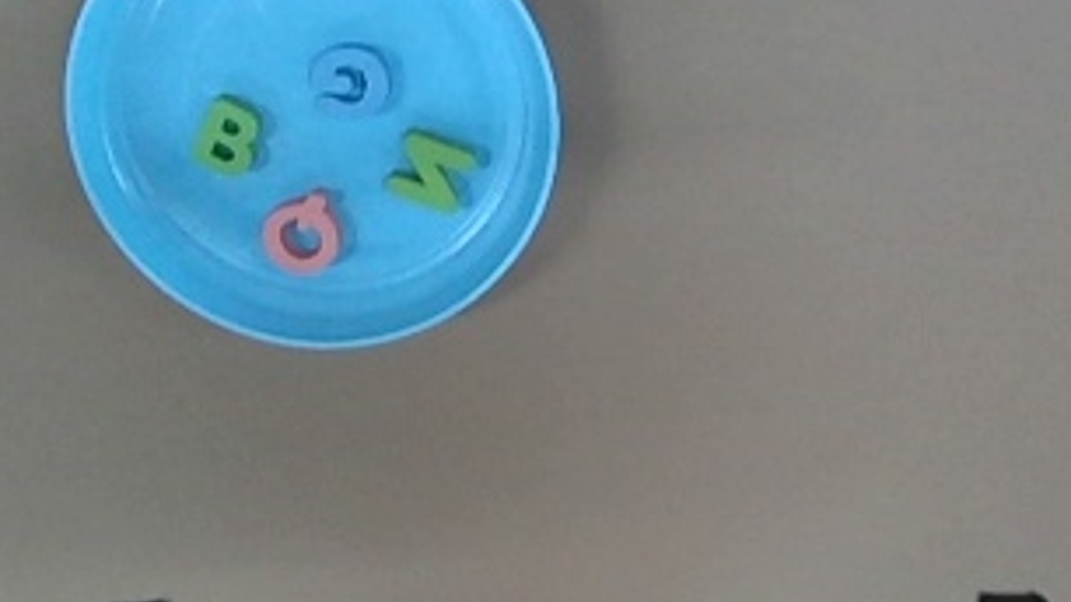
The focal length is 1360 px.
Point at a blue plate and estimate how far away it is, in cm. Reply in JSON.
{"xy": [313, 85], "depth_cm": 55.8}
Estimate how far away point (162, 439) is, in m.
0.615
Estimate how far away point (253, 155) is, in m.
0.565
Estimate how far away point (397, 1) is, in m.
0.550
